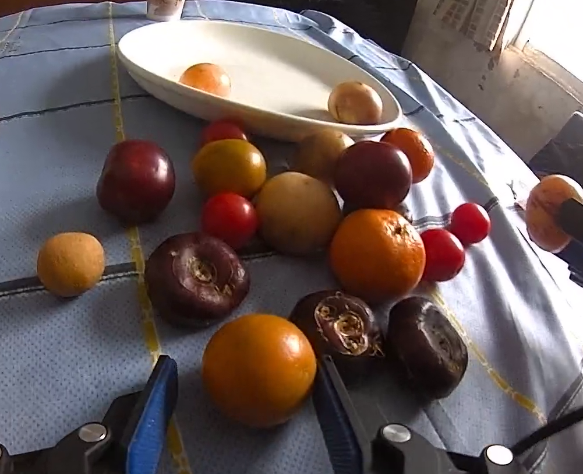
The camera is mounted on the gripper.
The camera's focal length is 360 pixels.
From the lens, pixel (445,305) is about 19 centimetres away.
Checking pixel (477,178) against pixel (434,313), the one with less depth is pixel (434,313).
Depth comparison of pixel (421,193) and pixel (437,73): the farther is pixel (437,73).
The z-distance from the camera to pixel (346,158) is 18 centimetres.
The depth of pixel (498,97) is 131 centimetres.
